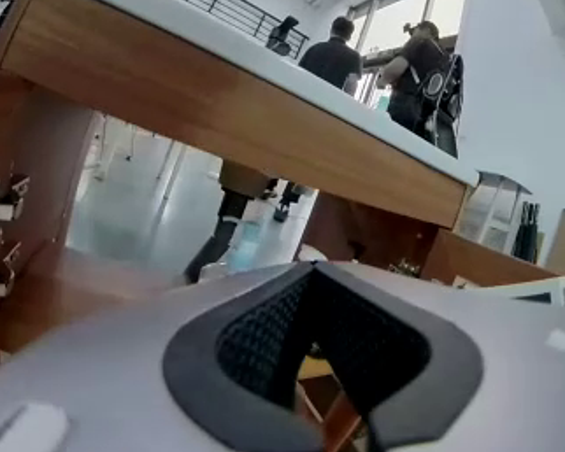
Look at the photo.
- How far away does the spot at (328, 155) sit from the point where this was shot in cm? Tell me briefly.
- The depth of the spot at (328, 155) is 24.2 centimetres.
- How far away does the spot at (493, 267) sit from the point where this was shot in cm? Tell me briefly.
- The depth of the spot at (493, 267) is 30.5 centimetres.
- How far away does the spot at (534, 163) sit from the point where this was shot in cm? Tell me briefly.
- The depth of the spot at (534, 163) is 162.2 centimetres.
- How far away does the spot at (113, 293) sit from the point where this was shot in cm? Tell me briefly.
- The depth of the spot at (113, 293) is 37.1 centimetres.
